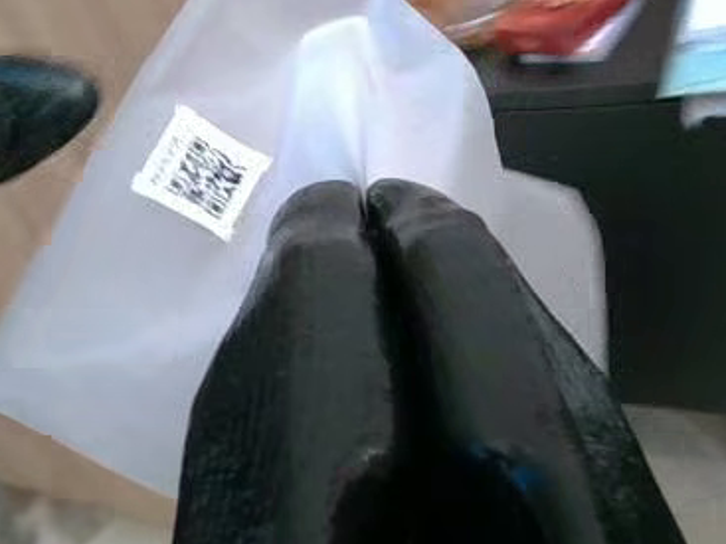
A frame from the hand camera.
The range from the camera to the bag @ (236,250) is 4 inches.
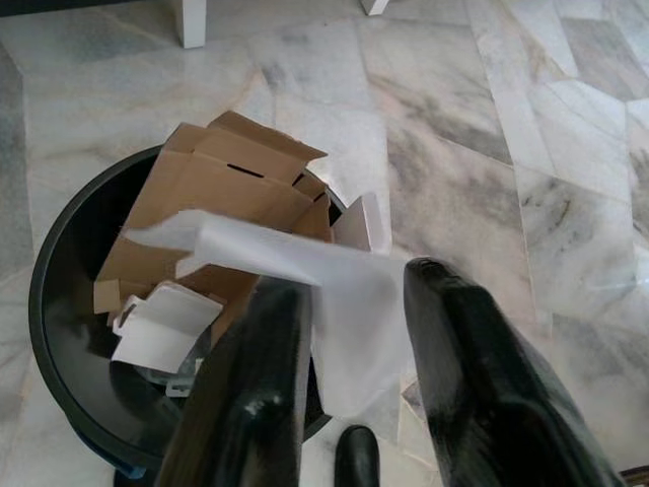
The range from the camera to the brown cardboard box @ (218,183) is 14 inches.
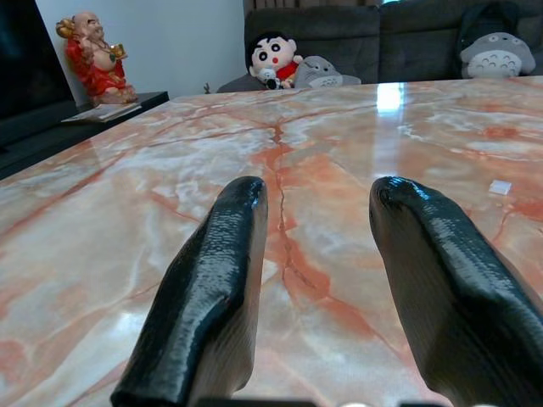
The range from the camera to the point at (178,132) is 23 inches.
